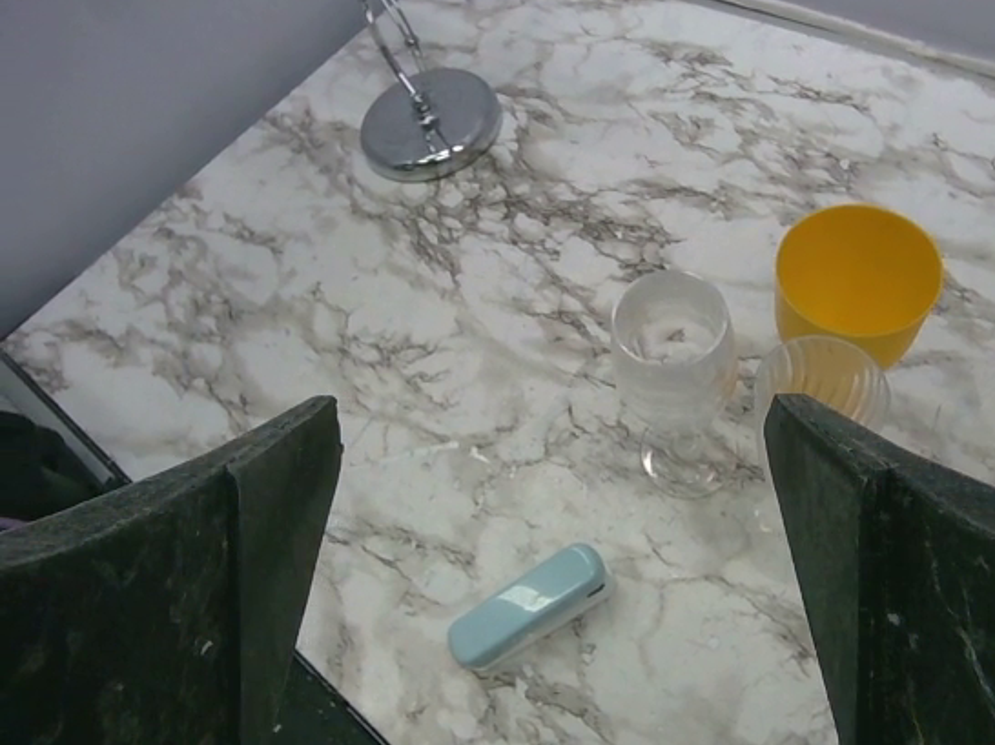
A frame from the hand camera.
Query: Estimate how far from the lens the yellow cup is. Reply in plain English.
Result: Somewhere near 15.8 in.
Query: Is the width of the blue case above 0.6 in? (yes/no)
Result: Yes.
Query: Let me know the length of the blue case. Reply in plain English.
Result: I'd put the blue case at 4.1 in.
